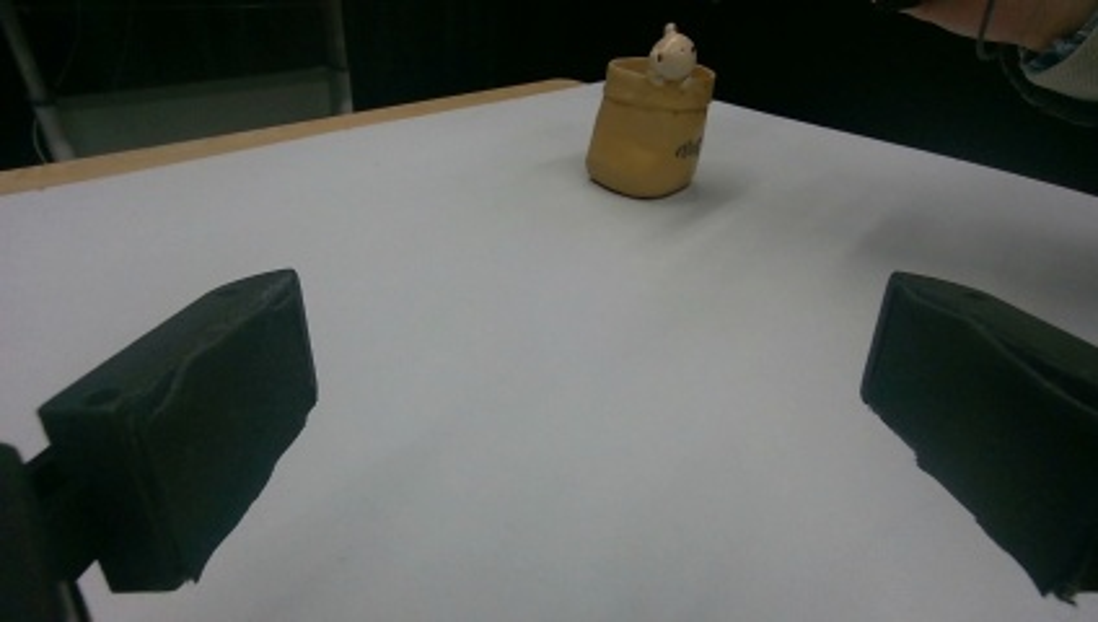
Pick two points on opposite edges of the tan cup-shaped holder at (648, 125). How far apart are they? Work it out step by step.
Physical size ≈ 7.2 cm
Edge pixels: (602, 99), (705, 123)
Size in the image = √((705 - 602)² + (123 - 99)²) = 106 px
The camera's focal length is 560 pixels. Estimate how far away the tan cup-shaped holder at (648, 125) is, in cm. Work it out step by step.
Distance from the camera = focal length × physical size / size in the image = 560 × 7.2 / 106 = 38.0 cm
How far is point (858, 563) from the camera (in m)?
0.170
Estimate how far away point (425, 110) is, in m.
0.599
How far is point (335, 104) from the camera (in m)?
1.751
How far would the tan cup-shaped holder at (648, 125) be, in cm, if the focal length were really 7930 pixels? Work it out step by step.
Distance from the camera = focal length × physical size / size in the image = 7930 × 7.2 / 106 = 538.6 cm
